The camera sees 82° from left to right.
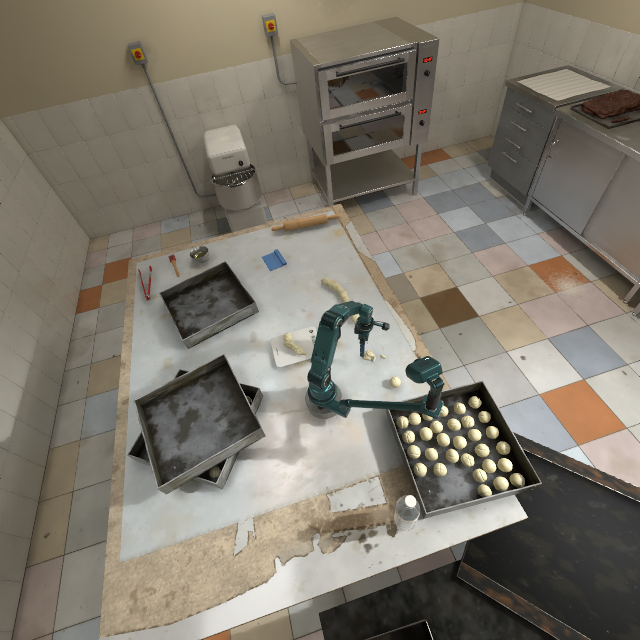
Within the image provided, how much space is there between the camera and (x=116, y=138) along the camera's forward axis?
3232 mm

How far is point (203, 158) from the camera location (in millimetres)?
3561

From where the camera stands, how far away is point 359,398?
148.9 cm

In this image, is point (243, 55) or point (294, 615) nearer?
point (294, 615)

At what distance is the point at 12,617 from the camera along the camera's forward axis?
5.914 ft

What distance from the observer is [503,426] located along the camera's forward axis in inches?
51.86

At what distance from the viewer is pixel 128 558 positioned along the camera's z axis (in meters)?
1.217

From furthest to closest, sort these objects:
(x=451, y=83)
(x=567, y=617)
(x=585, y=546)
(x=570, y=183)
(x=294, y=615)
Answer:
(x=451, y=83)
(x=570, y=183)
(x=294, y=615)
(x=585, y=546)
(x=567, y=617)

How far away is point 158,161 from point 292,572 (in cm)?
356.3

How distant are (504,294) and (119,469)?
8.747ft

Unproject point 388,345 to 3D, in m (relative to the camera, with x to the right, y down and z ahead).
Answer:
(0.305, 0.114, 1.635)

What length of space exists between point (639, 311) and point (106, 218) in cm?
460.1

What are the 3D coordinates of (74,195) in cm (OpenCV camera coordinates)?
(-232.7, -118.0, 347.8)

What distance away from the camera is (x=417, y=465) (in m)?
1.266

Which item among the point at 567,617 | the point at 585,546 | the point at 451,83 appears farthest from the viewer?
the point at 451,83

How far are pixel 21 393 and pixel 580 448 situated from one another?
3.318 m

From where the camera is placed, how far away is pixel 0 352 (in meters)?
2.214

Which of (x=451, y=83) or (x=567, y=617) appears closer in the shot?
(x=567, y=617)

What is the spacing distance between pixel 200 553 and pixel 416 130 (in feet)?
10.809

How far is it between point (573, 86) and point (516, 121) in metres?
0.418

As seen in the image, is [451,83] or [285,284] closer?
[285,284]

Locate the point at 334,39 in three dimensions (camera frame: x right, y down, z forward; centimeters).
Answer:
(11.5, -223.2, 291.9)

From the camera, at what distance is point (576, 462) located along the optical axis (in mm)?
1433
